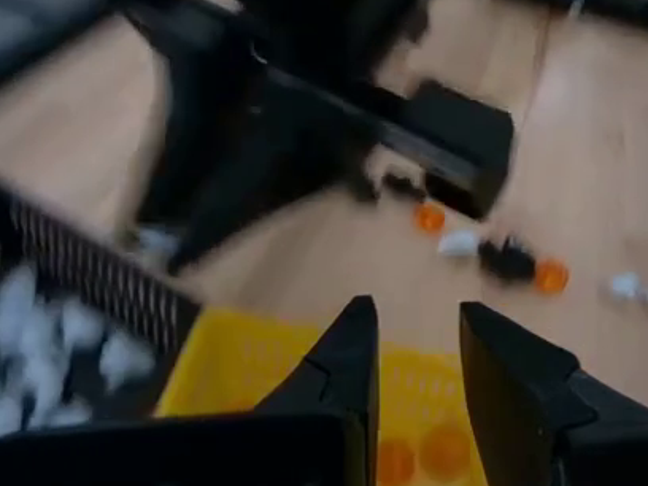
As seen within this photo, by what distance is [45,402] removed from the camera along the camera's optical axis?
0.869ft

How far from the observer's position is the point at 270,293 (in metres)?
0.318

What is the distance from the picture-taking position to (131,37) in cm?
49.3

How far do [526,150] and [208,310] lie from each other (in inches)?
11.93

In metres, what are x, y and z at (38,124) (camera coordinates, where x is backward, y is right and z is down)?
(-0.409, -0.207, -0.087)

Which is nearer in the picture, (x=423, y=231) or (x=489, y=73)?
(x=423, y=231)

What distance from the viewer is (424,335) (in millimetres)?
302

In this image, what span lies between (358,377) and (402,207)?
0.306m

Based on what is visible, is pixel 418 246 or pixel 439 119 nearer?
pixel 439 119

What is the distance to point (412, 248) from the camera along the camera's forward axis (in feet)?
1.130

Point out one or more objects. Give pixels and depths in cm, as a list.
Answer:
- yellow tray [253,364]: 25.7 cm

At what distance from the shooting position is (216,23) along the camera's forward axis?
0.602 ft

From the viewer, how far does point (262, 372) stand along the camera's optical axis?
25.9cm

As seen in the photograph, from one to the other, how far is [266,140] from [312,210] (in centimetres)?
18.6

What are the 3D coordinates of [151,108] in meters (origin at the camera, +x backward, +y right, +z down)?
(-0.427, -0.134, -0.106)

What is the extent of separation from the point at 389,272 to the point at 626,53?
43.2cm

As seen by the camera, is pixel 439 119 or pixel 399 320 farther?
pixel 399 320

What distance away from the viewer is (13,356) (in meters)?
0.278
